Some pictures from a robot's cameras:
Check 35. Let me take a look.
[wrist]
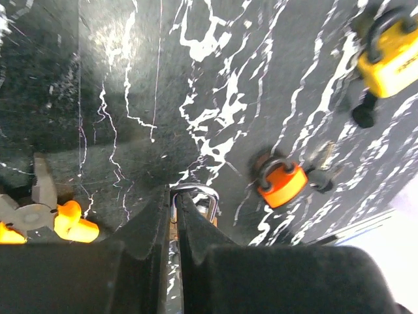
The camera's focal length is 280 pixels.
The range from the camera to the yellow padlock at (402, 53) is 21.0 cm.
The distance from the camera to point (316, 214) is 42.2 cm.
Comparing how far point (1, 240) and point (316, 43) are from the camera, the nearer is point (1, 240).
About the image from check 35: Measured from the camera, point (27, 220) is 14.3 cm away.
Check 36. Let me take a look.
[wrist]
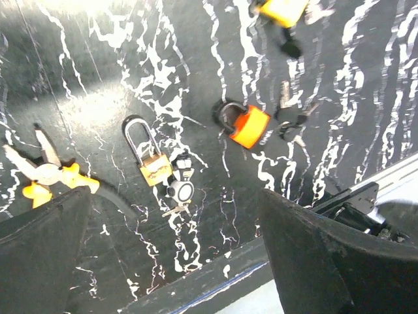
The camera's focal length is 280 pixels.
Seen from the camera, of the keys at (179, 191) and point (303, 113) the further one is point (303, 113).
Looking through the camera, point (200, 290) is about 42.6 cm away.
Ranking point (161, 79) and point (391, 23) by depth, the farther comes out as point (391, 23).
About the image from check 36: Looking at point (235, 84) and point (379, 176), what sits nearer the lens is point (235, 84).
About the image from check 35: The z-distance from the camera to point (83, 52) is 11.8 cm.
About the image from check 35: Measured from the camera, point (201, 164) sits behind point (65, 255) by 18.0 cm.
